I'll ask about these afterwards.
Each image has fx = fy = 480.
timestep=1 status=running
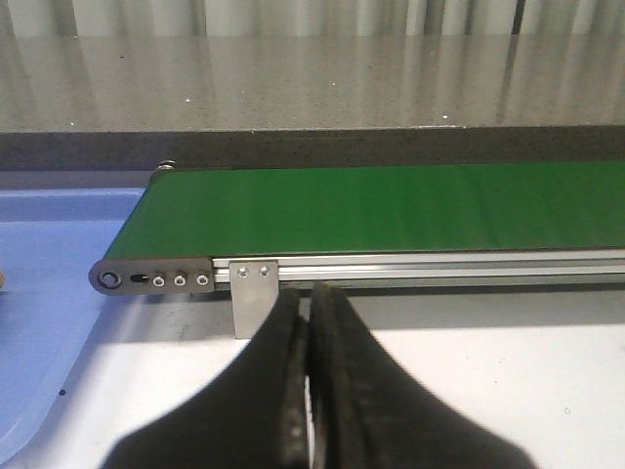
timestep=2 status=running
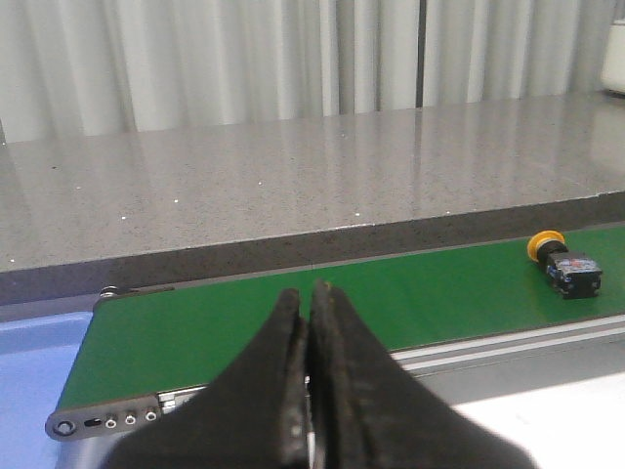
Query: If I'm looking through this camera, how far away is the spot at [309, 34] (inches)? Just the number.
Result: 44.6
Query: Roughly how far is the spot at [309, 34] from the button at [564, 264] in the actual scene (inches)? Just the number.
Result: 33.7
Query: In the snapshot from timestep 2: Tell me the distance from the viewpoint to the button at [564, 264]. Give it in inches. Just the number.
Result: 18.1
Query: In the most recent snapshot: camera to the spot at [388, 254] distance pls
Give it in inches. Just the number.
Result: 23.2
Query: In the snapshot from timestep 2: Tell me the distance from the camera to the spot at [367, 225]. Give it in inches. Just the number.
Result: 22.5
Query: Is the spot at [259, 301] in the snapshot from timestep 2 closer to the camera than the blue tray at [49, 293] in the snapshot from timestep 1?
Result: no
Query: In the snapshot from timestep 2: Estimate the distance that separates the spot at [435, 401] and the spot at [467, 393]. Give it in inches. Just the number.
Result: 16.5
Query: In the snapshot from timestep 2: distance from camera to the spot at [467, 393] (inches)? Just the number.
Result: 17.4
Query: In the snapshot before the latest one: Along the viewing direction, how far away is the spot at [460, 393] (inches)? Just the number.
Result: 12.3
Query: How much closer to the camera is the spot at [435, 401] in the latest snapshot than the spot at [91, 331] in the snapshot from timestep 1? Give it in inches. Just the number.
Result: 10.3
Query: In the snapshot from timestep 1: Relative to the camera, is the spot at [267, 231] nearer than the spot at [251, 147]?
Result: yes
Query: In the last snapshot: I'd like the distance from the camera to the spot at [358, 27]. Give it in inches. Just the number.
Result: 44.5
